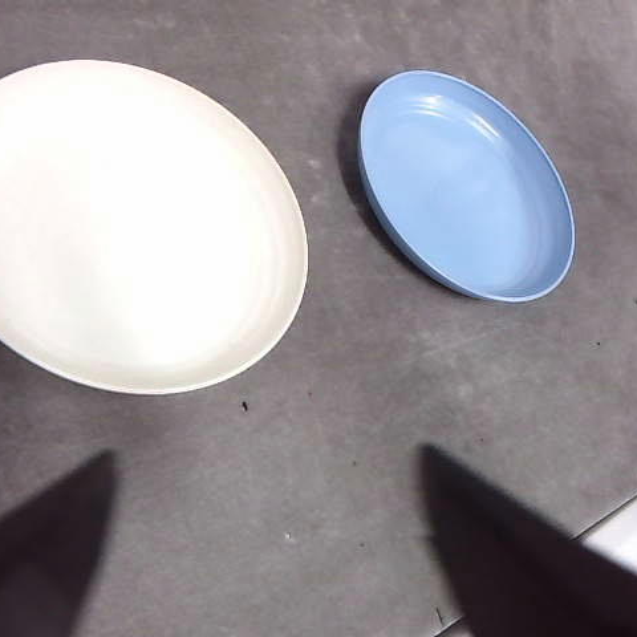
<question>Closer to the TCP: the blue plate at [465, 189] or the white plate at [117, 226]? Tell me briefly.</question>
<answer>The white plate is the nearer one.</answer>
